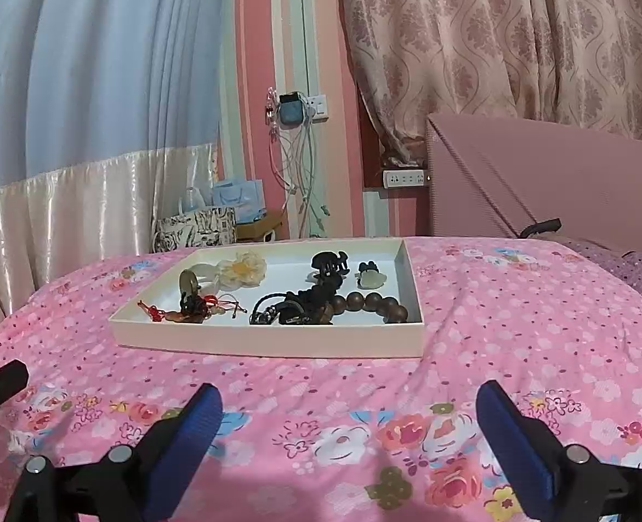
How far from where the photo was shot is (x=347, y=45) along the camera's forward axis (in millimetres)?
1038

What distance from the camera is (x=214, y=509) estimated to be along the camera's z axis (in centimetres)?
14.4

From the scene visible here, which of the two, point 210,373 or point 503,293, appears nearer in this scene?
point 210,373

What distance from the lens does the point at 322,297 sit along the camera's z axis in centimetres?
34.6

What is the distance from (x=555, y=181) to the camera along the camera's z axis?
0.962 metres

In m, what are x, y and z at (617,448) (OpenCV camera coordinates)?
(0.190, 0.118, 0.128)

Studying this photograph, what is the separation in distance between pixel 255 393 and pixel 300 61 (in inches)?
46.54

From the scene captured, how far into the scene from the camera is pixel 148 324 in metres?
0.307

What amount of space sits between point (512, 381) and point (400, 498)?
13.2 cm

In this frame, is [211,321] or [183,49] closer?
[211,321]

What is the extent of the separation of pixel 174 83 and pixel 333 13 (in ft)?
2.033

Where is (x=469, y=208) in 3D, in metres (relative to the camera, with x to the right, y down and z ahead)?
(0.484, -0.181, 1.028)

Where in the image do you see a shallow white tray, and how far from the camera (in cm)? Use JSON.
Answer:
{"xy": [263, 342], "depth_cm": 28.8}

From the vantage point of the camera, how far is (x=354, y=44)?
3.187 feet

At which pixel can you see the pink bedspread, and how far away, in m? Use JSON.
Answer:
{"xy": [510, 345], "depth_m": 0.260}

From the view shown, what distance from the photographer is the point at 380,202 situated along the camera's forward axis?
121.4 centimetres

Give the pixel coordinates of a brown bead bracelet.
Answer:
(373, 305)

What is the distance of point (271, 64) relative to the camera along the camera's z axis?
1105mm

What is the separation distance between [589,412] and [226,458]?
0.832ft

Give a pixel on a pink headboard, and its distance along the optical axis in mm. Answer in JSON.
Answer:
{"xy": [592, 186], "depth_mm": 932}

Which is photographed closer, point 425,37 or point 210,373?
point 210,373
